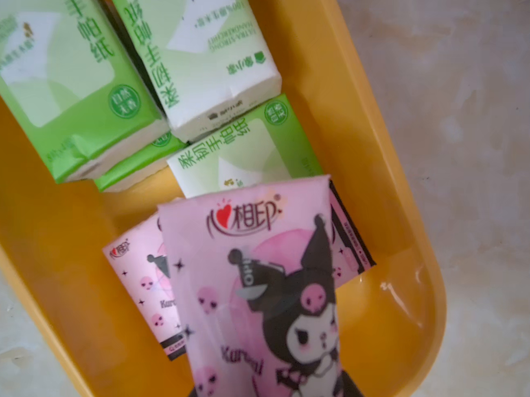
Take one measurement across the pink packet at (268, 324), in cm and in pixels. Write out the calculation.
Real size ~ 4.0 cm
Opposite edges: (185, 337), (336, 314)
Size in pixels = sqrt((336 - 185)**2 + (337 - 314)**2) = 153 px
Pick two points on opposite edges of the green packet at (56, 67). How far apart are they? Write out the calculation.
Real size ~ 5.2 cm
Opposite edges: (5, 102), (113, 30)
Size in pixels = sqrt((113 - 5)**2 + (102 - 30)**2) = 130 px
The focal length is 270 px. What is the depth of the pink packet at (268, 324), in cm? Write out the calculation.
Distance from the camera = focal length * real size / size in pixels = 270 * 4.0 / 153 = 7.1 cm
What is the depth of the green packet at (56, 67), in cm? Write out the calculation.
Distance from the camera = focal length * real size / size in pixels = 270 * 5.2 / 130 = 10.8 cm
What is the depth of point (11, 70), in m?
0.109
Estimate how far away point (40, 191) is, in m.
0.135
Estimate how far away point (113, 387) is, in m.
0.129
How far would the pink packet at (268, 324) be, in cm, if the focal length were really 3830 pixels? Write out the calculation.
Distance from the camera = focal length * real size / size in pixels = 3830 * 4.0 / 153 = 100.1 cm
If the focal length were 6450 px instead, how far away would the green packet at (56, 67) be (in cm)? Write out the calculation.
Distance from the camera = focal length * real size / size in pixels = 6450 * 5.2 / 130 = 258.0 cm
